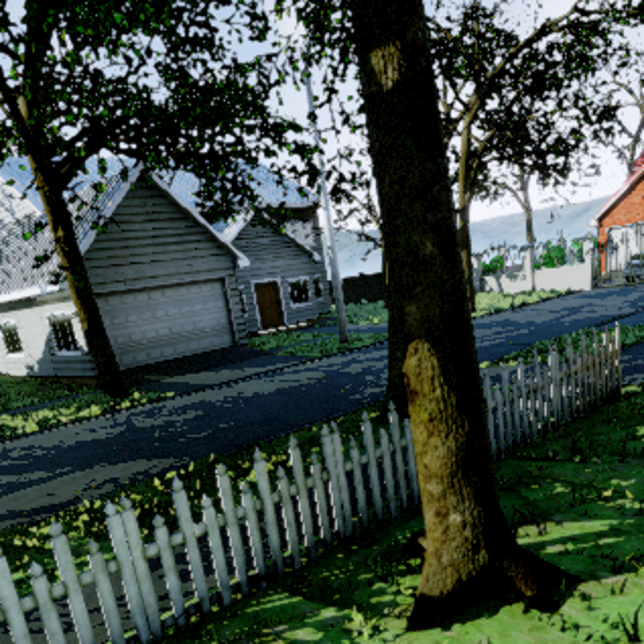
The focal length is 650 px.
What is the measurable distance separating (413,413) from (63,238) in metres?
15.4

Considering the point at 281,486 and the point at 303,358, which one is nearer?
the point at 281,486

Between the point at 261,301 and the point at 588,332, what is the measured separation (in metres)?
17.9

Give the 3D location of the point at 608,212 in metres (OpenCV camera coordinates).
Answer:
(17.00, -6.14, 39.68)

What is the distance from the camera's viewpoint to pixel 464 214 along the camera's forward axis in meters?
28.7

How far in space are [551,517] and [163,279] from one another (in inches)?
746

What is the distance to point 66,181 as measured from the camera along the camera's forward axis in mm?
18187

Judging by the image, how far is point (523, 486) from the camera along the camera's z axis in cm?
634

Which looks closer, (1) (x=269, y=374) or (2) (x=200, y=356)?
(1) (x=269, y=374)

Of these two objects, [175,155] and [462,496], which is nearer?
[462,496]

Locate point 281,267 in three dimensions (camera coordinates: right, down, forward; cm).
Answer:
(-187, -233, 3253)

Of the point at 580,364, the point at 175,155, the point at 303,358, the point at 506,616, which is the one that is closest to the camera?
the point at 506,616

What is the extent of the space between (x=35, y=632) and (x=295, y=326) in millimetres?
26964

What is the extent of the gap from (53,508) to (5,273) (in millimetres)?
19051

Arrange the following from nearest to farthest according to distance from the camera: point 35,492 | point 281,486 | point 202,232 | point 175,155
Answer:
point 281,486, point 35,492, point 175,155, point 202,232

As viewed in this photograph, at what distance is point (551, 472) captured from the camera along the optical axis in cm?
639

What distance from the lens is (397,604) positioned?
4308 millimetres

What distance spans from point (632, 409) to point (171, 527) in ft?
20.6

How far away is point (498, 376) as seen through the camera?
42.7 ft

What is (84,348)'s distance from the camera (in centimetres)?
2081

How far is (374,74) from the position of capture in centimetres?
394

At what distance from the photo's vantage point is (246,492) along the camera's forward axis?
16.5 ft

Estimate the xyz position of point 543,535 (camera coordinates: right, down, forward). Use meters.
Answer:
(1.83, 1.75, 5.03)
